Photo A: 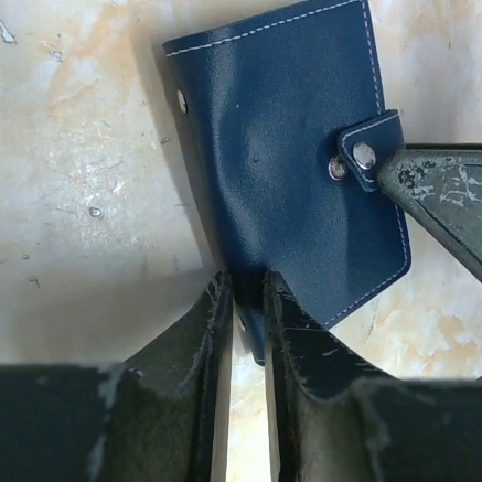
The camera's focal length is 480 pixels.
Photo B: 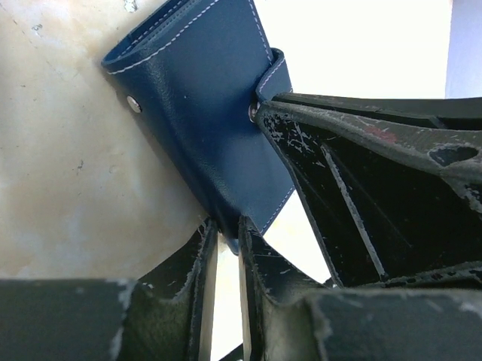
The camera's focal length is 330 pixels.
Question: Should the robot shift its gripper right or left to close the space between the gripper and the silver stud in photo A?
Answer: Right.

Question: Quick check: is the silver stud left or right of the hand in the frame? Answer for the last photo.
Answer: Left.

